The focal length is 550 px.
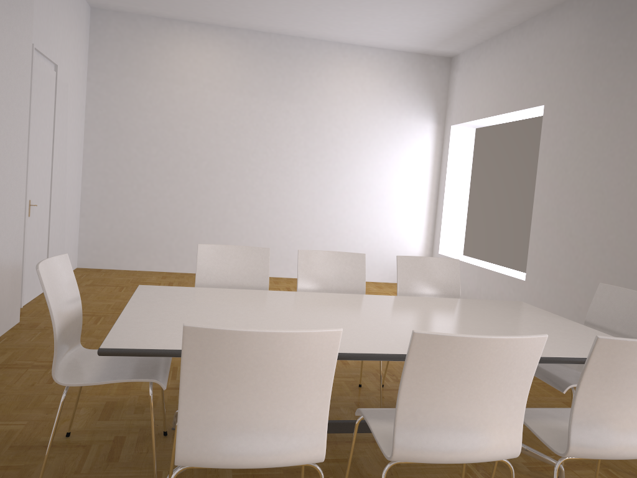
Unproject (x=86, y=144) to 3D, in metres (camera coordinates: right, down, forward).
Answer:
(-3.15, -1.12, 7.47)

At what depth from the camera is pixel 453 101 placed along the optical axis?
8.22m

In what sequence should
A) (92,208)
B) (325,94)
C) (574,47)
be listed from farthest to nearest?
(325,94)
(92,208)
(574,47)

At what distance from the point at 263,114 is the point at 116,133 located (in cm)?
203

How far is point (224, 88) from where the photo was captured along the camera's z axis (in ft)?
25.5

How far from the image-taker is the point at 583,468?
9.50 feet

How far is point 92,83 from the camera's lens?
7.43 m

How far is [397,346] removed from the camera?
2.27m

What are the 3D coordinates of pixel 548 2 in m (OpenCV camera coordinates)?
(2.42, -2.37, 5.81)

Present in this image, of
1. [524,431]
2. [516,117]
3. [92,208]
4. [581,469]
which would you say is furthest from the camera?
[92,208]

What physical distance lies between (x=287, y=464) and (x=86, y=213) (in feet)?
21.8

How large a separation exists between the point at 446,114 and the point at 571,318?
4.11m

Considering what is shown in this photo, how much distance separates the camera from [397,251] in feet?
27.9

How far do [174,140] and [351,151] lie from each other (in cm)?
255

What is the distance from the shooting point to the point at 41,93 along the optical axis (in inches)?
213

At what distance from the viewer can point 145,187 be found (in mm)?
7675

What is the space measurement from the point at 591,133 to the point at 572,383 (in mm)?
3244

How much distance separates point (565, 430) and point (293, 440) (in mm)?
1166

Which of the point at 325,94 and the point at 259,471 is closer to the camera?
the point at 259,471

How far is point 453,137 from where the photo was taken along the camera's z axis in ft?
27.2

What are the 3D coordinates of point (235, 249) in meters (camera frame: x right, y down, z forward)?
(-0.55, 0.14, 3.65)

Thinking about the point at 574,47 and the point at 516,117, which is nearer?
the point at 574,47

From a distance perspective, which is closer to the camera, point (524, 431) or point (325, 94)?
point (524, 431)
